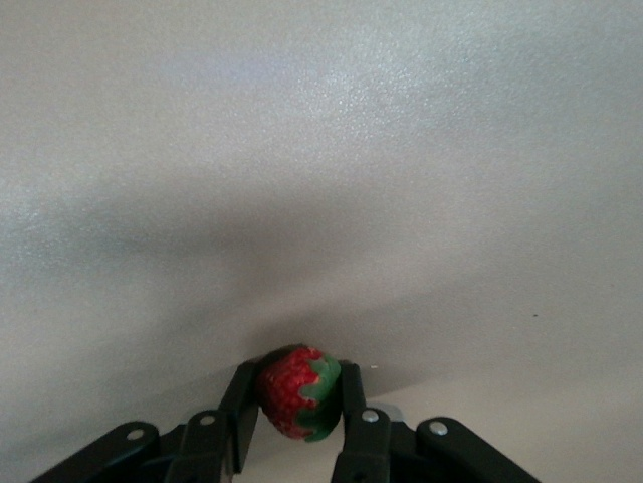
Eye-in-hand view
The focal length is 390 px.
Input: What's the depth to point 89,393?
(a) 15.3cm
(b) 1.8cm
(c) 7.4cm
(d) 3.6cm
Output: a
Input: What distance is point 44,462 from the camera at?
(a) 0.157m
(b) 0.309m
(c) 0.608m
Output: a
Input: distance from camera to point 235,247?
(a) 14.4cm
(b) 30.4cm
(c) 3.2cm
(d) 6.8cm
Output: a
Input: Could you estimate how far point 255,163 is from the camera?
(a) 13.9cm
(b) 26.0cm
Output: a
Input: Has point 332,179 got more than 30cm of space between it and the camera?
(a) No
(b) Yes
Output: a
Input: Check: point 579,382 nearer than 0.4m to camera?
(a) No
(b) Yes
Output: b
